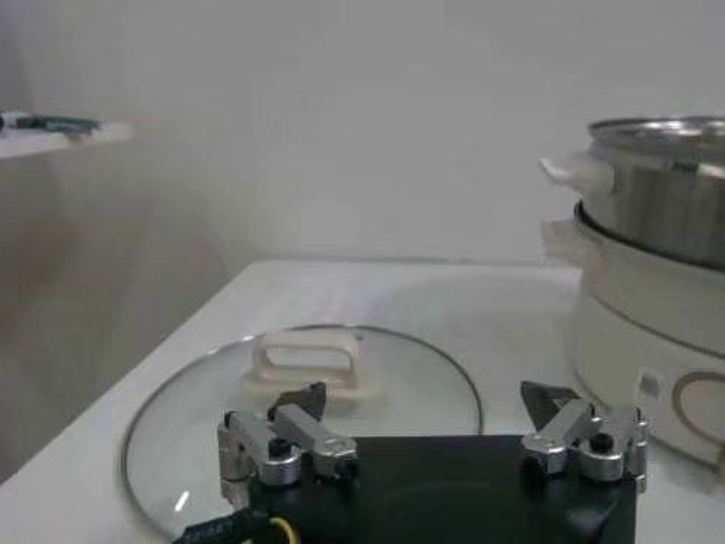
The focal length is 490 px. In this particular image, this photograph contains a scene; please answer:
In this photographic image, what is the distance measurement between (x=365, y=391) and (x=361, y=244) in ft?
1.255

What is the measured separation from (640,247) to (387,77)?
1.457 ft

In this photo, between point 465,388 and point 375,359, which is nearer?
point 465,388

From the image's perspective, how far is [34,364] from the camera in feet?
3.072

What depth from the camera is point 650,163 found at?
0.972 feet

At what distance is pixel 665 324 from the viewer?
31.0 cm

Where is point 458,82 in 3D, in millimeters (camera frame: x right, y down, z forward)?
(128, -251, 634)

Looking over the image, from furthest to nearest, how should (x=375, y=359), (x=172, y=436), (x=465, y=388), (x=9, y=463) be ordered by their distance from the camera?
(x=9, y=463), (x=375, y=359), (x=465, y=388), (x=172, y=436)

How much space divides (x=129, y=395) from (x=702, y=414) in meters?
0.460

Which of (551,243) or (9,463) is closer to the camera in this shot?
(551,243)

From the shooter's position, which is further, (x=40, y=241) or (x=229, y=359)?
(x=40, y=241)

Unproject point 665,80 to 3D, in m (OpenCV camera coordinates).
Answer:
(0.384, -0.242, 0.583)

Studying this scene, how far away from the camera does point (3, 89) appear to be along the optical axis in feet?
2.491

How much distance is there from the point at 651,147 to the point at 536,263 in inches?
16.47

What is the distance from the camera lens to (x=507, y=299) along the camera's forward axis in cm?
59.7

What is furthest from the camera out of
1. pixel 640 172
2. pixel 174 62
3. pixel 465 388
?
pixel 174 62

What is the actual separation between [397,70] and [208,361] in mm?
435

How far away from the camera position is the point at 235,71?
68.6 cm

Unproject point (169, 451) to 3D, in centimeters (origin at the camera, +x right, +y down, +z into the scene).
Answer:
(-14.5, 13.5, 37.4)

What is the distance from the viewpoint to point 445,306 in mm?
587

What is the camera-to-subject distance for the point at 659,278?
1.004 feet

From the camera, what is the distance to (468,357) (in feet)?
1.573

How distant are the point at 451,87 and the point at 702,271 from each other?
17.59 inches
